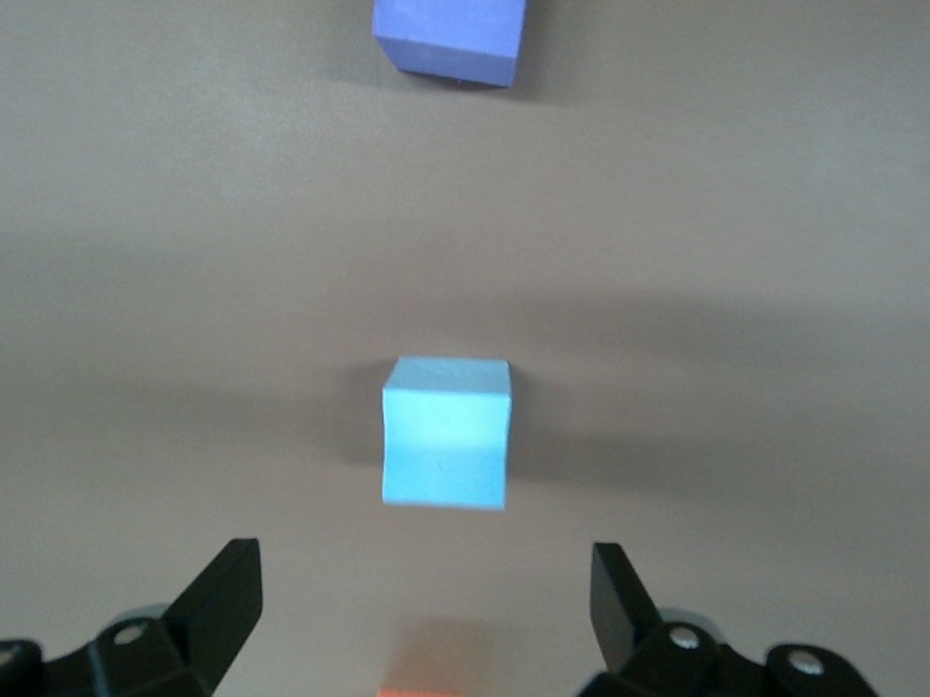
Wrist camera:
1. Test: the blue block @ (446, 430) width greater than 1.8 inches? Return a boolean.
True
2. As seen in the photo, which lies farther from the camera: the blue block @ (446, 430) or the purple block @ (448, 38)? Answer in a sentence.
Ranking the blue block @ (446, 430) and the purple block @ (448, 38) by depth, the farther comes out as the blue block.
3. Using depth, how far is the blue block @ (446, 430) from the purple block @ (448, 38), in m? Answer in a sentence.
Taking depth into account, the blue block @ (446, 430) and the purple block @ (448, 38) are 0.171 metres apart.
